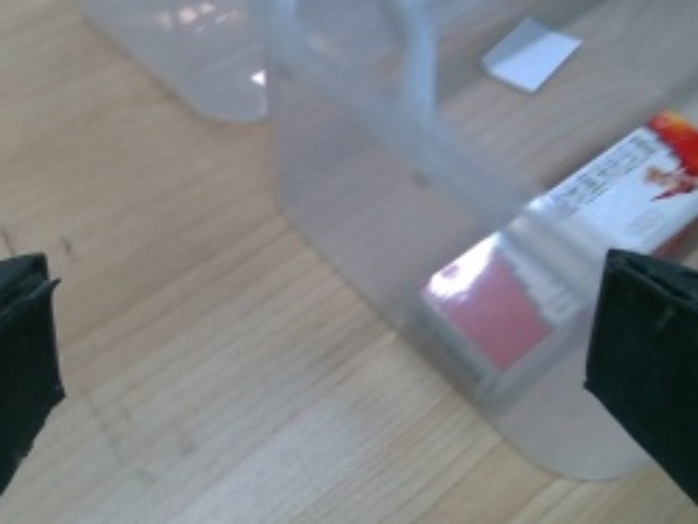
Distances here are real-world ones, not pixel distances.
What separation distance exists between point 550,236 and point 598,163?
0.140 ft

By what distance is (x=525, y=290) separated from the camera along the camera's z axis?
0.710 ft

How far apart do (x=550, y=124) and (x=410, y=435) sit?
168 mm

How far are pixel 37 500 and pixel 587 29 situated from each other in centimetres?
34.4

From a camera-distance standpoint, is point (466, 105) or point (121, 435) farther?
point (466, 105)

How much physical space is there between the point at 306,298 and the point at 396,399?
51mm

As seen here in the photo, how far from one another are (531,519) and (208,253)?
148mm

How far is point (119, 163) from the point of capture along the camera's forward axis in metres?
0.269

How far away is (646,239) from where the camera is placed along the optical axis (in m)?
0.232

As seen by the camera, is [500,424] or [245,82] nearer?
[500,424]

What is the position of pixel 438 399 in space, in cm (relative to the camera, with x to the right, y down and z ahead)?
(3.1, 4.8, 22.4)

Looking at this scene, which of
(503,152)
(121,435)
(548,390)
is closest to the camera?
(121,435)

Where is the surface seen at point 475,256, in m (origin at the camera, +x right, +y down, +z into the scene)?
(0.043, -0.002, 0.221)

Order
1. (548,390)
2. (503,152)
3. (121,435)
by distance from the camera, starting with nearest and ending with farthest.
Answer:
1. (121,435)
2. (548,390)
3. (503,152)

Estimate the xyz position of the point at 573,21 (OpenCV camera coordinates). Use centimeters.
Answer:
(12.1, -13.2, 34.9)

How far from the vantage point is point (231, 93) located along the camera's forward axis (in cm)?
30.0

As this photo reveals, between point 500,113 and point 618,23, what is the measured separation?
0.105 m

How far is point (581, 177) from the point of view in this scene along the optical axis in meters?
0.244

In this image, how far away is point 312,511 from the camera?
0.652 feet

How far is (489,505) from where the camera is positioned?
0.663 feet

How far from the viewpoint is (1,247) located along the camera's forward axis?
0.239 metres

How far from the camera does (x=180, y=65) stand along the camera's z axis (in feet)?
1.014
